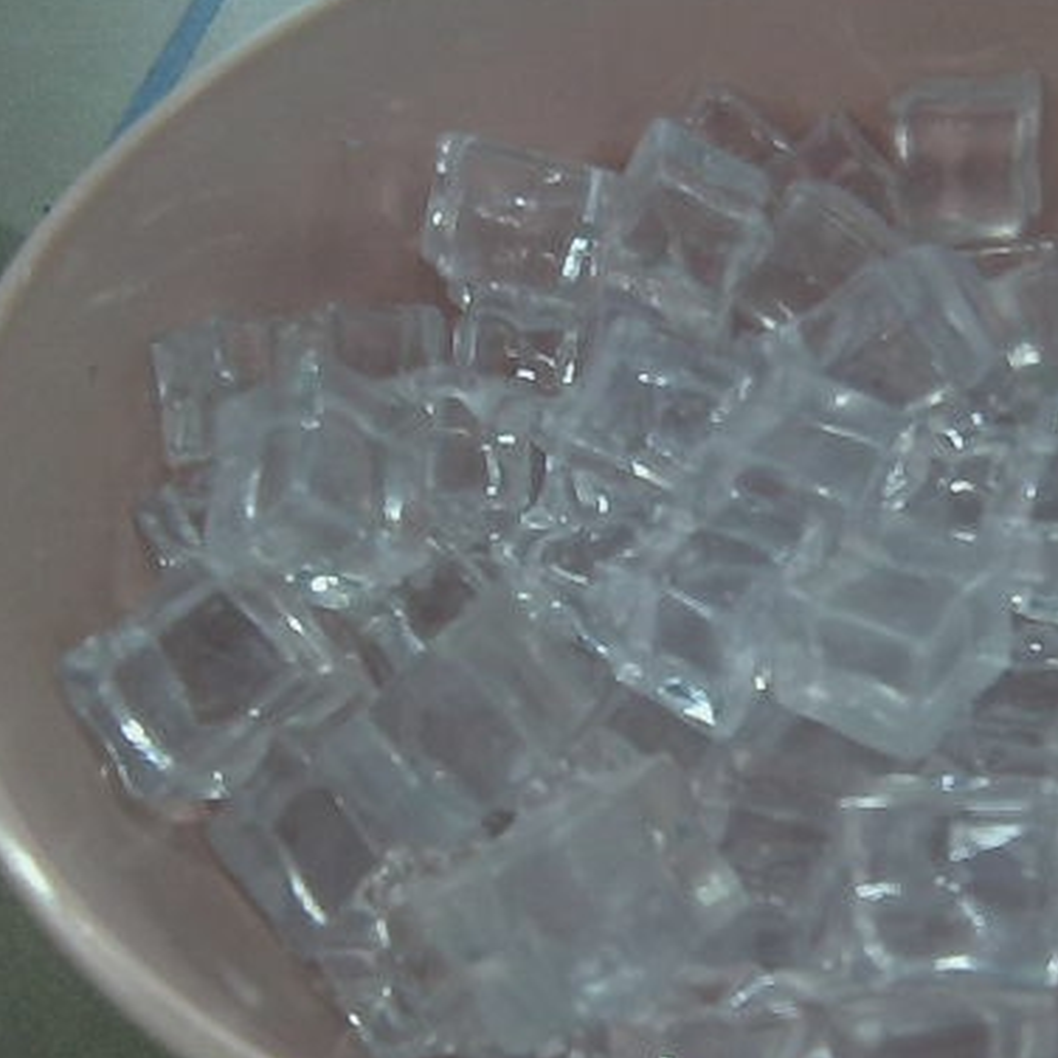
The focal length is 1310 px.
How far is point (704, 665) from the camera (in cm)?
17.1
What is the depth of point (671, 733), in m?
0.170
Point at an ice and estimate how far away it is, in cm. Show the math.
Location: (963, 133)
Opposite edges: (963, 76), (978, 241)
Apparent span = sqrt((978 - 963)^2 + (241 - 76)^2) = 166 px
Actual span: about 2.7 cm
Distance = focal length * actual span / apparent span = 1310 * 2.7 / 166 = 21.3 cm
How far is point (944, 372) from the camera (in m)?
0.199
